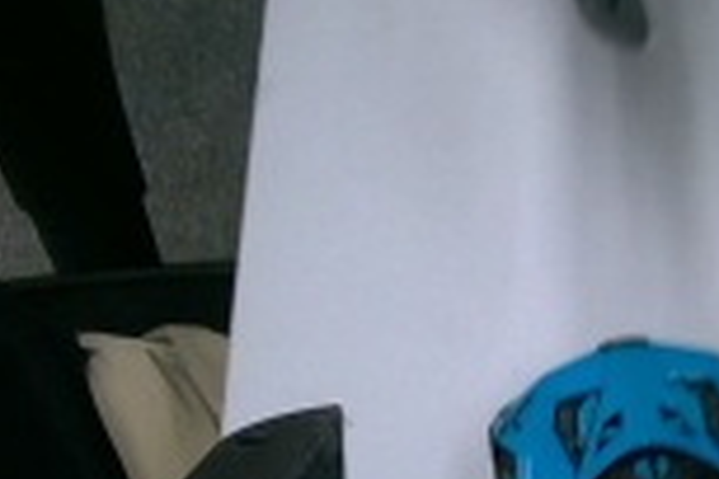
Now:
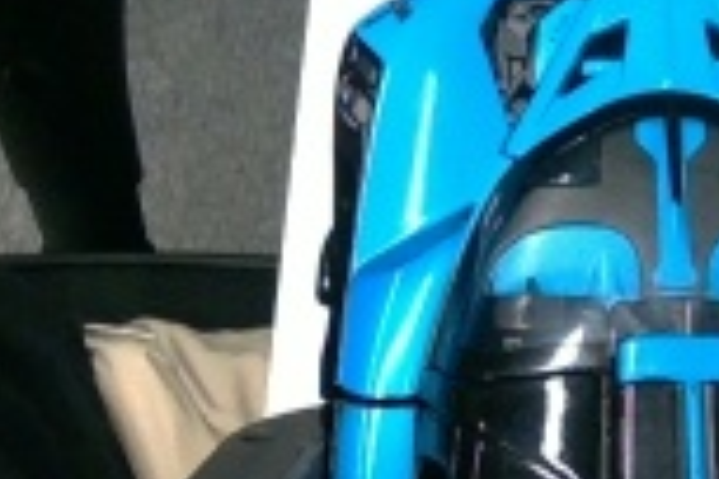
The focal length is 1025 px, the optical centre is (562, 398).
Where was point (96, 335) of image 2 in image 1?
[97, 341]
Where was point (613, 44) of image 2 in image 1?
moved
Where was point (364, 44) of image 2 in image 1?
moved
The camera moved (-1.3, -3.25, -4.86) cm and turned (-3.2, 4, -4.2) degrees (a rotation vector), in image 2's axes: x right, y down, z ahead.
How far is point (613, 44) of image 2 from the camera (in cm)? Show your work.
In image 1: it moved, so can't triangulate
Estimated depth ~ 9.4 cm
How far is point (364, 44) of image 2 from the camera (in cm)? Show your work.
In image 1: it moved, so can't triangulate
Estimated depth ~ 9.4 cm
